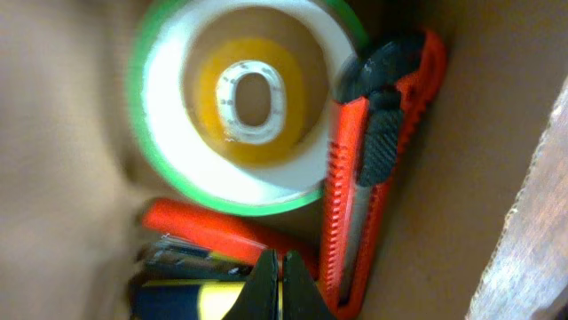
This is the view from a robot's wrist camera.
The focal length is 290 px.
1. Measure the width of the yellow tape roll at (x=263, y=50) from the image. Tell me briefly.
It's about 5.1 centimetres across.
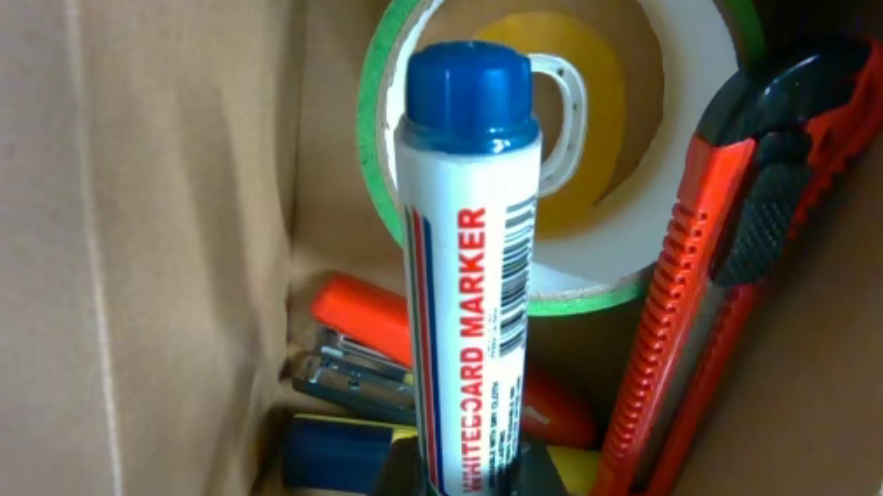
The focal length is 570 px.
2. Measure the width of the blue cap at (x=469, y=105) from the image. Tell me briefly.
It's about 1.3 centimetres across.
